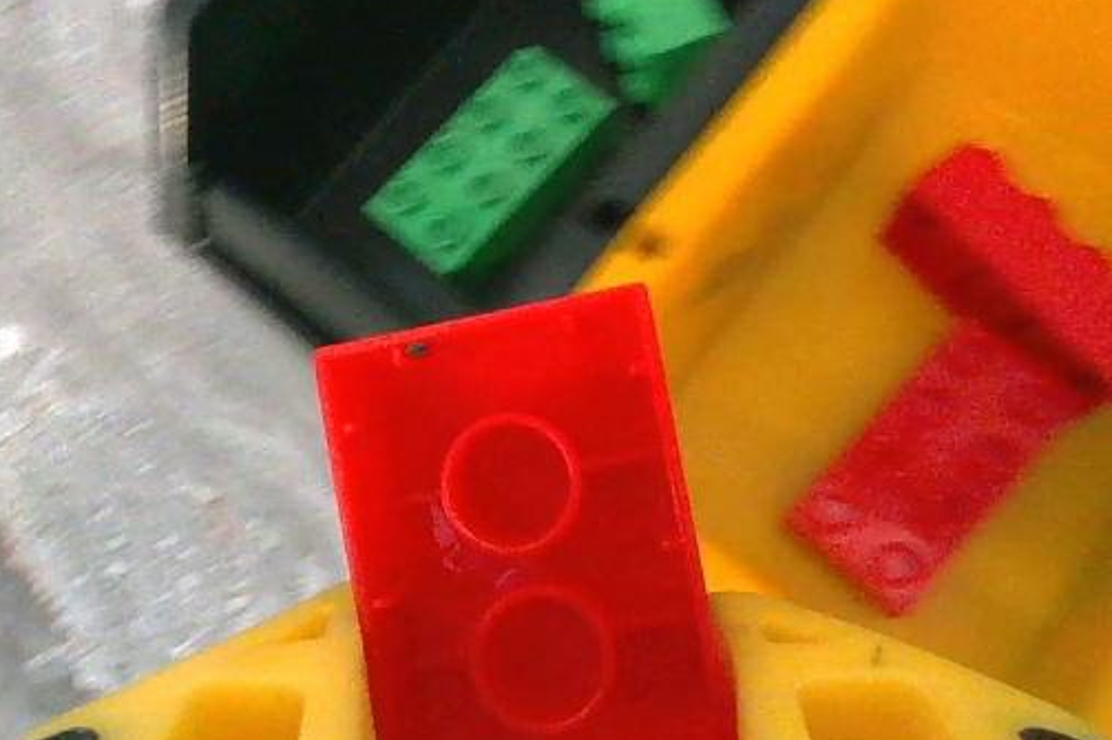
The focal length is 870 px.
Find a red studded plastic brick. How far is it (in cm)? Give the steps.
Pixel: (529, 577)
Endpoints: (356, 605), (697, 553)
Size in pixels = sqrt((697 - 356)^2 + (605 - 553)^2) = 345 px
Actual size: about 2.9 cm
Depth = focal length * actual size / size in pixels = 870 * 2.9 / 345 = 7.3 cm
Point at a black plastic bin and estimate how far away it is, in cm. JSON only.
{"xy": [248, 252], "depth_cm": 21.6}
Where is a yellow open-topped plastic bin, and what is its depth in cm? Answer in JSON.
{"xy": [1077, 25], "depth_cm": 19.7}
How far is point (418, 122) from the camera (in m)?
0.260
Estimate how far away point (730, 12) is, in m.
0.247
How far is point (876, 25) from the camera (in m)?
0.167
